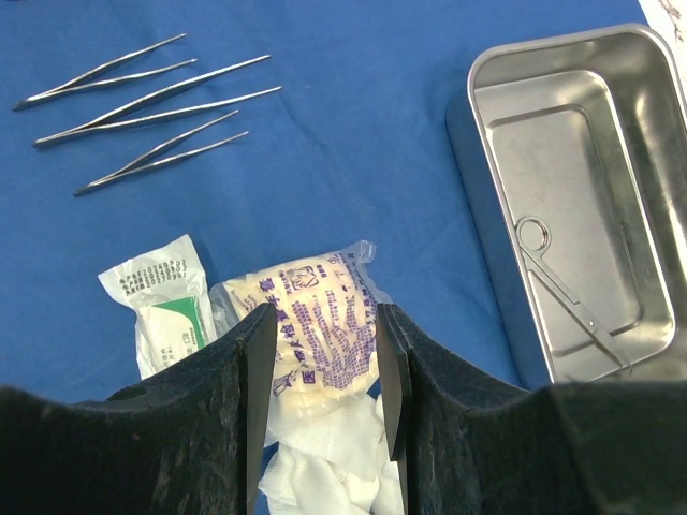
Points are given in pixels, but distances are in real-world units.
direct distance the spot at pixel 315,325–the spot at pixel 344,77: 162mm
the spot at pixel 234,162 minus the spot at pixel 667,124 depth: -42mm
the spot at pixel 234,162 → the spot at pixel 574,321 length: 257mm
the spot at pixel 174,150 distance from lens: 245mm
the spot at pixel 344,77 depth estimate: 273mm
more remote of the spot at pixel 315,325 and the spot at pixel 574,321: the spot at pixel 574,321
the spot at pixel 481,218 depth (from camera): 273mm
